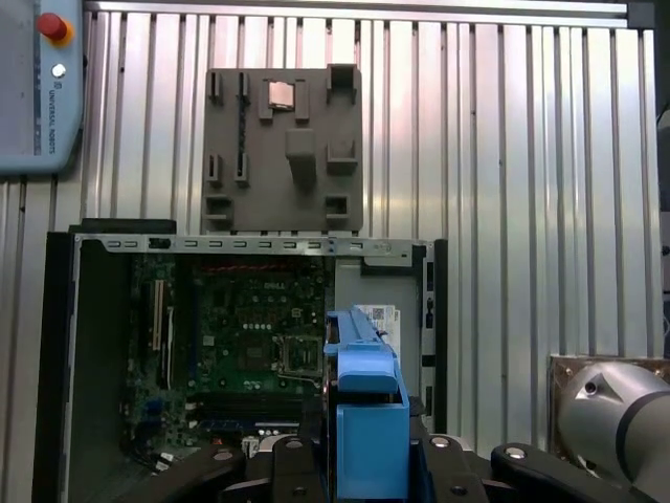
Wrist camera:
the point at (443,29)/the point at (366,271) closer to camera	point at (366,271)
the teach pendant near (37,84) distance to camera (millimeters)	517
the point at (581,233) depth (millimeters)	559
the point at (601,467) to the teach pendant near (37,84) straight line (millimeters)	837
depth to the point at (601,211) (millimeters)	562
range the point at (62,17) to the point at (601,211) (millimeters)	748
the point at (366,271)–the point at (28,78) distance (millimeters)	495
viewer distance to the point at (601,467) (millimeters)	491
